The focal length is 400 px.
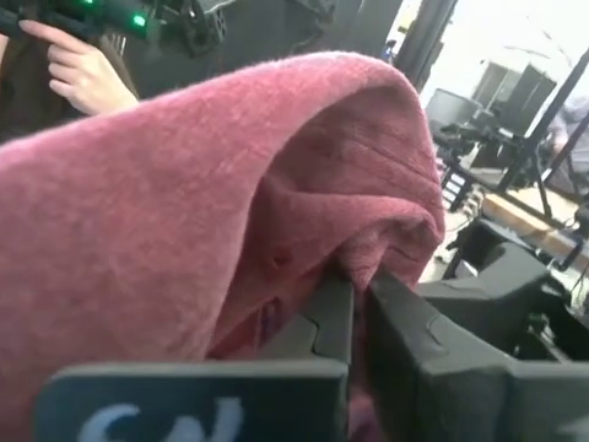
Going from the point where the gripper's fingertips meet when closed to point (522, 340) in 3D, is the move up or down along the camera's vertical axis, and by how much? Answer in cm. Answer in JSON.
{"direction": "down", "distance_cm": 3.0}

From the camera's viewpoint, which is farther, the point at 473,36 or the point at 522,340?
the point at 473,36

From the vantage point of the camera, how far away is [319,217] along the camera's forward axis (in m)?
0.098

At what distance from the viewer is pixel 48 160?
77 millimetres

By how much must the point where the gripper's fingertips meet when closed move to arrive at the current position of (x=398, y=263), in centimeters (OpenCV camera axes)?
(1.2, -0.8, -0.2)

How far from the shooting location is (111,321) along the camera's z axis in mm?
82

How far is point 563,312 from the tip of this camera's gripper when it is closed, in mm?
105

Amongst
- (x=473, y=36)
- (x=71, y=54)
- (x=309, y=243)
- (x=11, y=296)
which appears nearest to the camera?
(x=11, y=296)

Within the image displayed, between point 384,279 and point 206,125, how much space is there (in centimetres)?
5.2

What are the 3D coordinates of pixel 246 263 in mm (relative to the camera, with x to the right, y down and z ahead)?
(-13, 11, 106)

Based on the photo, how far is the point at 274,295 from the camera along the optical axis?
0.337 feet

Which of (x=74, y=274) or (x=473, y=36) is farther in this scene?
(x=473, y=36)

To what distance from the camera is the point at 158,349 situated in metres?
0.085

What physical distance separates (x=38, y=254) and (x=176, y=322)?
0.029 meters

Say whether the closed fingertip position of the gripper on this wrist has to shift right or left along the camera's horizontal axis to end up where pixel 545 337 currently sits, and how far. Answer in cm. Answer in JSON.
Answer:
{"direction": "right", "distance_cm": 8.6}

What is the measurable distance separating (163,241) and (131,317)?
0.055 ft

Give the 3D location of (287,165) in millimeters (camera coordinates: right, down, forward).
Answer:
(-2, -15, 106)

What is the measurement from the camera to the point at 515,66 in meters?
2.969

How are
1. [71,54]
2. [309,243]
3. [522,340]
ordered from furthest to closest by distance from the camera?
[71,54]
[522,340]
[309,243]

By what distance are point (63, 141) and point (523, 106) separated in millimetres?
3490

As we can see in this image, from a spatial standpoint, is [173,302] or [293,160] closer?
[173,302]

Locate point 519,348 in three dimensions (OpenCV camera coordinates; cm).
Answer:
(9.2, 5.2, 15.9)

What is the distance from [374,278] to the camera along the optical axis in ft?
0.309

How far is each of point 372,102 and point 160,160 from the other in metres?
0.053

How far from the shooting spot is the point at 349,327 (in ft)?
0.235

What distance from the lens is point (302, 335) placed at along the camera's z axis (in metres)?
0.068

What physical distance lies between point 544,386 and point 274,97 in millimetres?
72
